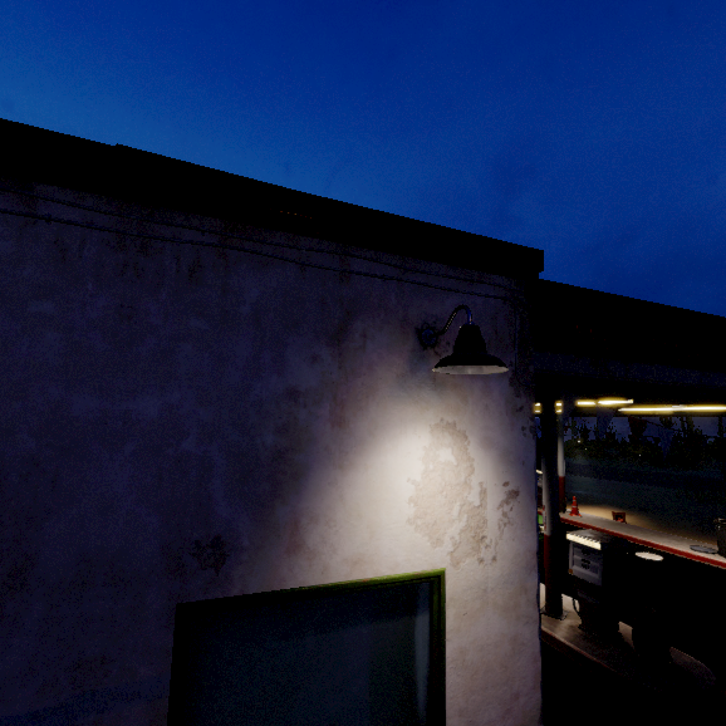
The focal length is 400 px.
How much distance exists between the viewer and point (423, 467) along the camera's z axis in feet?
9.41

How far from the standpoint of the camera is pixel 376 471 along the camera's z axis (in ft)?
8.95

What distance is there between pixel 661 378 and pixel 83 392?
4.84 metres

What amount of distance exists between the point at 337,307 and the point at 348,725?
2.70m

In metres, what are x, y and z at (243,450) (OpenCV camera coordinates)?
(-0.72, 0.53, 2.42)

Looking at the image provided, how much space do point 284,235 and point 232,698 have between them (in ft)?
9.27

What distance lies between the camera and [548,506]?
733cm

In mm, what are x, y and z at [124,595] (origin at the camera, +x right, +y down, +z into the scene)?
(-1259, 1235, 2111)

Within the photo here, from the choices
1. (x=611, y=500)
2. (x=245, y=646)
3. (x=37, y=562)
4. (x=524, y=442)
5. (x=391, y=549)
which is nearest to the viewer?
(x=37, y=562)

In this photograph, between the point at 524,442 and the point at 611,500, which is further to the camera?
the point at 611,500

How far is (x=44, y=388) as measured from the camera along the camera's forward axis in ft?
6.89

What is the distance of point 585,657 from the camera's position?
586cm

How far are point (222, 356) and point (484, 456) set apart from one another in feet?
6.69

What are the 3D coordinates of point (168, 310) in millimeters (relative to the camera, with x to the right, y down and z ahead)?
(-1133, -303, 2370)

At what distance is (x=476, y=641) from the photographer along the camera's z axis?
2.85m

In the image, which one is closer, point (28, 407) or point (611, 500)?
point (28, 407)

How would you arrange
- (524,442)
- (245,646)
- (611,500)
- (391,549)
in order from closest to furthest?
(245,646) < (391,549) < (524,442) < (611,500)

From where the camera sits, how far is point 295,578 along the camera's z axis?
2444 mm

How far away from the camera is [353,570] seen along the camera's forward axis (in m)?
2.58

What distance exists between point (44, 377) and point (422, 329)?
2310mm

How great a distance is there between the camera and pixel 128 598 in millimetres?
2114

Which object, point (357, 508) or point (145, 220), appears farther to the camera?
point (357, 508)

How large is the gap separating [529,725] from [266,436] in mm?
2951
